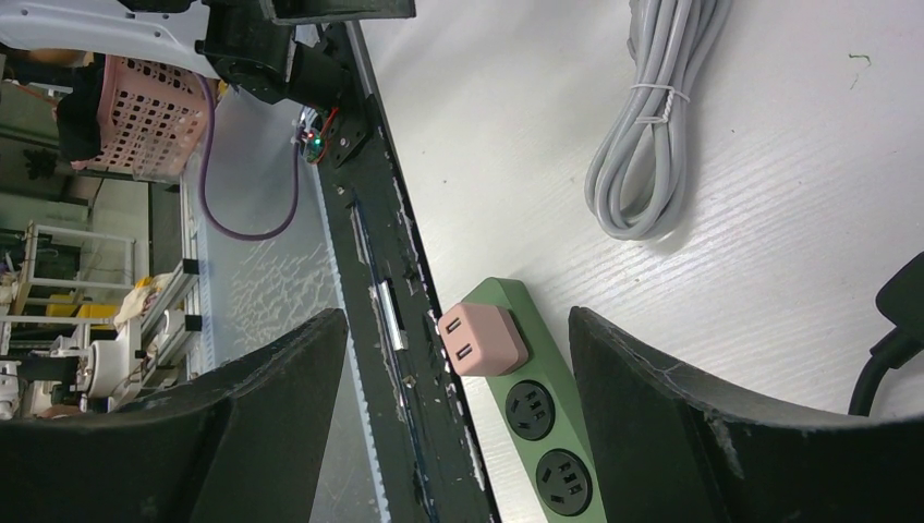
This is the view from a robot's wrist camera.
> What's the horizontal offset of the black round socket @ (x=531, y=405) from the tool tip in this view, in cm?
right by 4.6 centimetres
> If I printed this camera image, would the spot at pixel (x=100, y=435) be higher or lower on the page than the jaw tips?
lower
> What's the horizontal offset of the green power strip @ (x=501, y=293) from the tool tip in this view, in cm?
right by 3.0 centimetres
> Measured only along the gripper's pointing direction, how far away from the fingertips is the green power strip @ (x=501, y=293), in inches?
approximately 4.1 inches
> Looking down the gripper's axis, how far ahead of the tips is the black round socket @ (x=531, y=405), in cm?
approximately 3.4 centimetres
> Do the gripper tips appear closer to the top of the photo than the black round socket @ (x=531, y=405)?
yes
